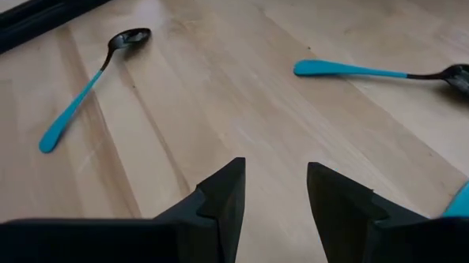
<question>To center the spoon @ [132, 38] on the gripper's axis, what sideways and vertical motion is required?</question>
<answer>17 centimetres to the left, 4 centimetres up.</answer>
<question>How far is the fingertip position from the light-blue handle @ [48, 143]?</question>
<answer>Approx. 29 centimetres.</answer>
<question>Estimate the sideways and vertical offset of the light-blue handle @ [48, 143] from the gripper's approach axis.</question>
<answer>24 centimetres to the left, 6 centimetres down.</answer>
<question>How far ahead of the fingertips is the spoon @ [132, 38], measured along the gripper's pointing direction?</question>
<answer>Approx. 26 centimetres.</answer>
